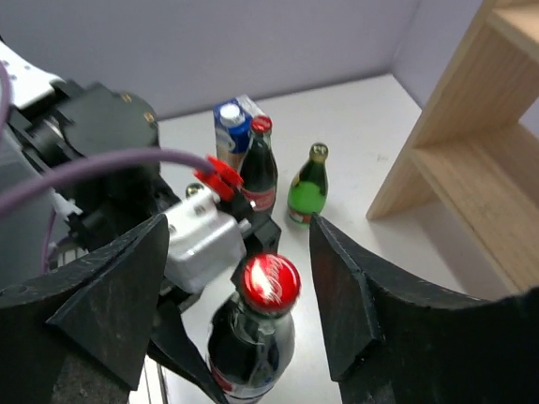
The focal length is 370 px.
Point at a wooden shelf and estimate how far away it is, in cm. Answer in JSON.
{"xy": [477, 132], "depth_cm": 55.8}
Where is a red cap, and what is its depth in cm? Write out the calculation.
Pixel: (270, 283)
Edges: (239, 284), (300, 284)
Size in the image = 300 - 239 = 61 px
True size ≈ 2.7 cm
Depth = focal length * true size / size in the image = 370 * 2.7 / 61 = 16.4 cm
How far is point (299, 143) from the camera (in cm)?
82.3
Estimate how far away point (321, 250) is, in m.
0.121
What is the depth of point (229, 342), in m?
0.225
